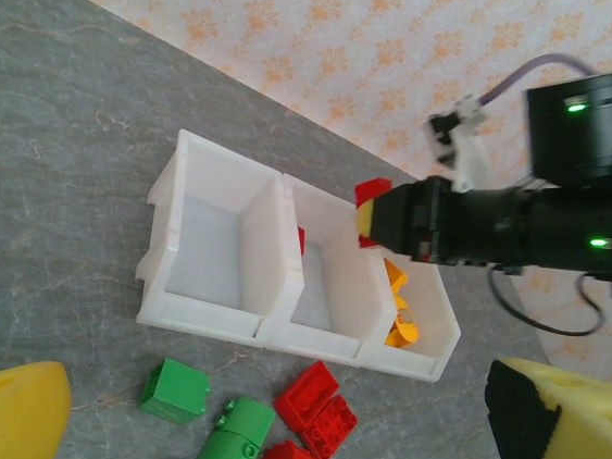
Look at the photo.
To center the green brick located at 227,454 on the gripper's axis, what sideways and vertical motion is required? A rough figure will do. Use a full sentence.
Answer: To line the gripper up with the green brick located at 227,454 in its own frame, it should move 3 cm left and 22 cm down.
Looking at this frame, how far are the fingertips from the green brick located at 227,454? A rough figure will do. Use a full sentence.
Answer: The separation between the fingertips and the green brick located at 227,454 measures 26 cm.
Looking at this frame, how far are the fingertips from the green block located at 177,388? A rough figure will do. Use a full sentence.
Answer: The separation between the fingertips and the green block located at 177,388 measures 25 cm.
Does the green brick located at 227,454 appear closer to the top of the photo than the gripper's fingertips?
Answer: No.
